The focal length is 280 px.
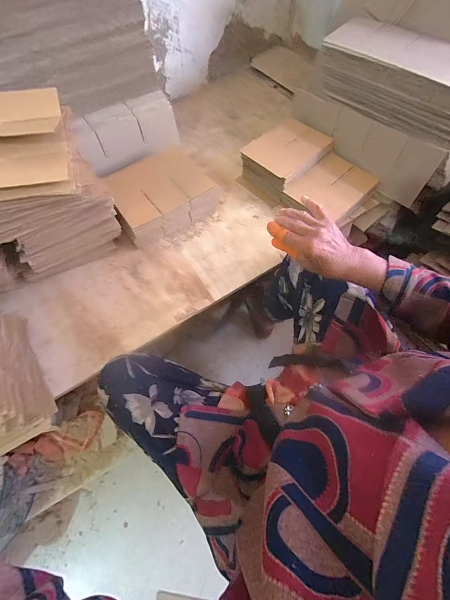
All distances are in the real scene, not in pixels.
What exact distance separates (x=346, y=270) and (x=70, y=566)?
0.93m

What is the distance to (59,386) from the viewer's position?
543mm

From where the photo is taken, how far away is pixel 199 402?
480mm

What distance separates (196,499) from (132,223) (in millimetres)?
542

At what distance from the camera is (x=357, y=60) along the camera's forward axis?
2.118ft

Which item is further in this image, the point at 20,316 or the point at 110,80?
the point at 110,80

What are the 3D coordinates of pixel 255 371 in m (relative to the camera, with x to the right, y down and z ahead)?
(0.097, 0.227, 0.881)

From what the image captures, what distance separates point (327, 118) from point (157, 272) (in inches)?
23.89

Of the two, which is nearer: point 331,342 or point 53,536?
point 331,342

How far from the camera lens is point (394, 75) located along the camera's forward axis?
60.3cm

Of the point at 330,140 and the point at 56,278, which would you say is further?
the point at 330,140

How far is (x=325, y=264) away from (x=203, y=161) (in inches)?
23.13

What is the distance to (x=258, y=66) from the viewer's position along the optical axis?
1003 millimetres

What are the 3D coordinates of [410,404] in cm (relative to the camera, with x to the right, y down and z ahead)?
(12.4, 7.0, 18.6)

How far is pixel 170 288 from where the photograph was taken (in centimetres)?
64.3

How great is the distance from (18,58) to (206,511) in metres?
0.93

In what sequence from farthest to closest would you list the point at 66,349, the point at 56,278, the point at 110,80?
1. the point at 110,80
2. the point at 56,278
3. the point at 66,349

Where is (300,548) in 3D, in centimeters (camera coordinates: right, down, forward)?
(4.3, 14.2, 15.9)

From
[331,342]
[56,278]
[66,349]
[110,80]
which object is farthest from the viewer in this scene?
[110,80]

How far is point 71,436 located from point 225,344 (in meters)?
0.49

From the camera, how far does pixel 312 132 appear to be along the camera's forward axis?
75.0cm

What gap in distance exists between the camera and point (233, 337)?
0.92 meters

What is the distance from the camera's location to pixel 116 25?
0.64m
